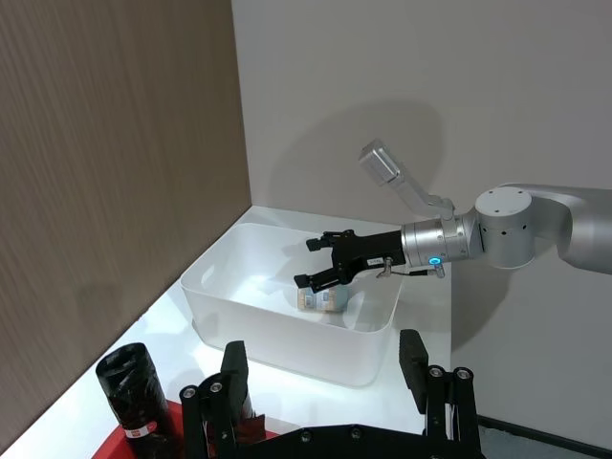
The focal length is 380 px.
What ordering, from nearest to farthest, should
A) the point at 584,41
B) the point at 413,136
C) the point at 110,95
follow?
the point at 110,95 < the point at 584,41 < the point at 413,136

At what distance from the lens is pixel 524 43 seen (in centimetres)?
62.4

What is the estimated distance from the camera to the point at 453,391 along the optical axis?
0.518ft

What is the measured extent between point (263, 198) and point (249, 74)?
0.976ft

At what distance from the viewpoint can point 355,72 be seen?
0.740 meters

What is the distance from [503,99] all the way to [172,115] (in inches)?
23.07

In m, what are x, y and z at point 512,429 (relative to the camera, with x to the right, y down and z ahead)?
(0.583, 0.585, 1.062)

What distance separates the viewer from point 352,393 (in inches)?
19.36

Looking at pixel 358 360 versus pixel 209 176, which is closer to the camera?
pixel 358 360

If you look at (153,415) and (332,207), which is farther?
(332,207)

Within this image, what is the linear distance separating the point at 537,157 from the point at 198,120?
0.641 metres

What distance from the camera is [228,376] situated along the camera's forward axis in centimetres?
16.8

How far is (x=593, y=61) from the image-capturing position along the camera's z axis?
0.606m

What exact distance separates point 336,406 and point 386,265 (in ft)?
0.629

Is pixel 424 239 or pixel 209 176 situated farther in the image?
pixel 209 176

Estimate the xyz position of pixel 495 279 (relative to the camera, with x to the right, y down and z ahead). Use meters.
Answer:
(0.428, 0.125, 0.852)

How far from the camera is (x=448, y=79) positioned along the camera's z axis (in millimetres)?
689

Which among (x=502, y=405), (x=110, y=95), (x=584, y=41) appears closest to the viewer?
(x=110, y=95)

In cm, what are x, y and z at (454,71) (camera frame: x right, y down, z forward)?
(26.8, -27.8, 67.9)

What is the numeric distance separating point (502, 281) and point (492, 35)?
513 millimetres

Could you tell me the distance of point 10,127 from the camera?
1.309 ft

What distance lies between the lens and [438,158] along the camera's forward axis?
2.500 feet

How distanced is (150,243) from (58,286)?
0.172 m
